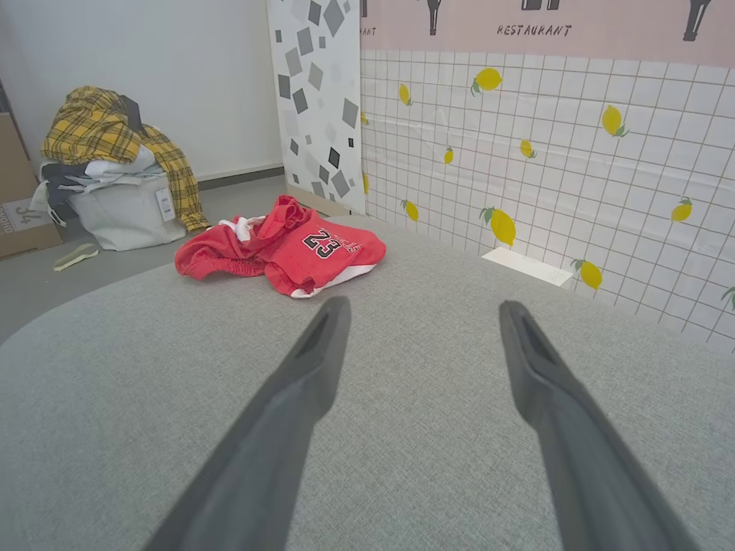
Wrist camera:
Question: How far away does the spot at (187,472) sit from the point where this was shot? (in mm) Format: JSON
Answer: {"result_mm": 260}

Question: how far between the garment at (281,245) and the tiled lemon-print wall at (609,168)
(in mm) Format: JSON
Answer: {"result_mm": 701}

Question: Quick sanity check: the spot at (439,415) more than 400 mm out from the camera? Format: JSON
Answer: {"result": false}

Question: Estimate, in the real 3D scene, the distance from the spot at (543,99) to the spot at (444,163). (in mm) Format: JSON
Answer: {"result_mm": 321}

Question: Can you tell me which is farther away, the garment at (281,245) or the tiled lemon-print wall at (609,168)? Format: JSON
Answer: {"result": "tiled lemon-print wall"}

